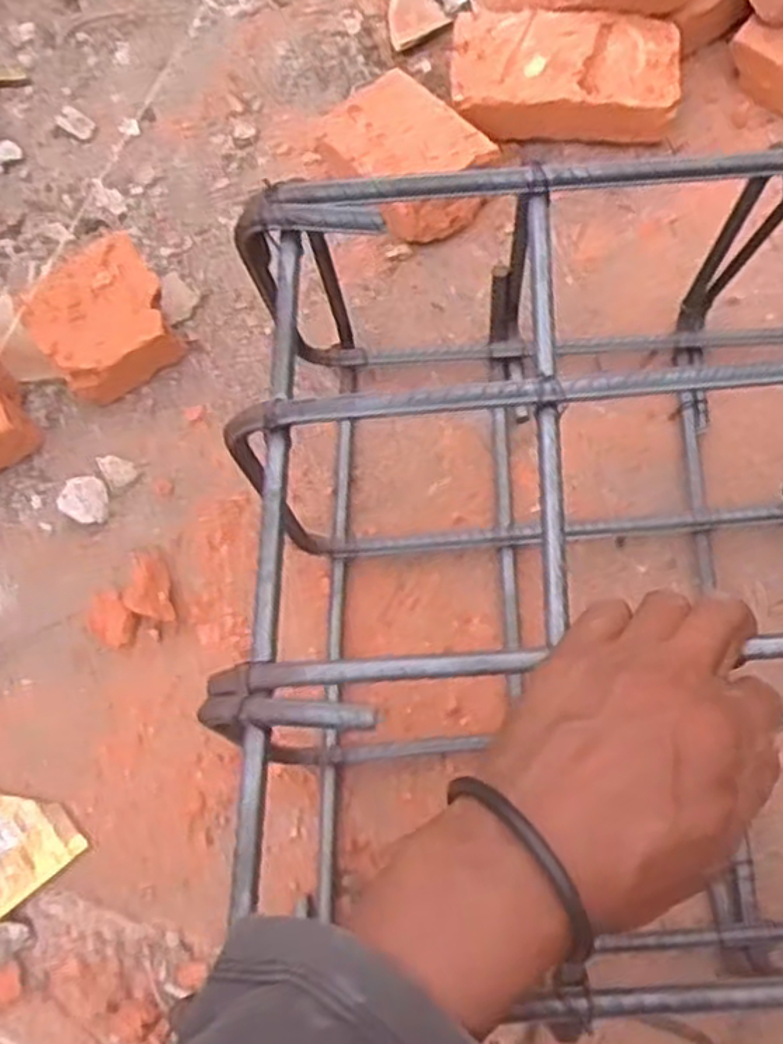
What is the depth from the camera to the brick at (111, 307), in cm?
60.6
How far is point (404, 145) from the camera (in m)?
0.630
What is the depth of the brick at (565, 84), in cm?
67.5
